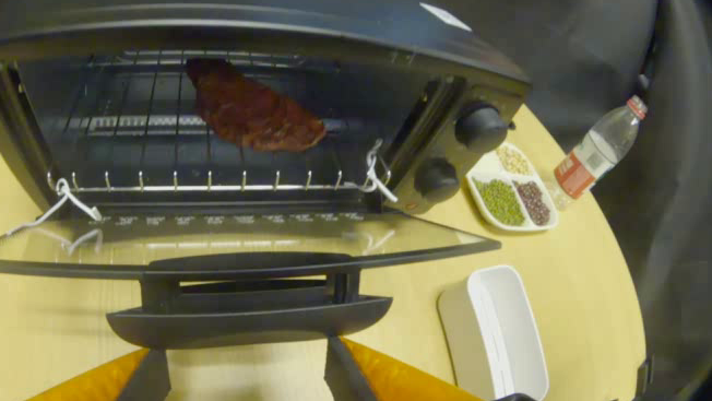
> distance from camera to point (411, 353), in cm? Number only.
25.0
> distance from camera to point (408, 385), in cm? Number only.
10.7
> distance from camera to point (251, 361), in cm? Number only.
20.1
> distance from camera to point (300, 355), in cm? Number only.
21.7
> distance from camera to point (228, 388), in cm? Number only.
18.4
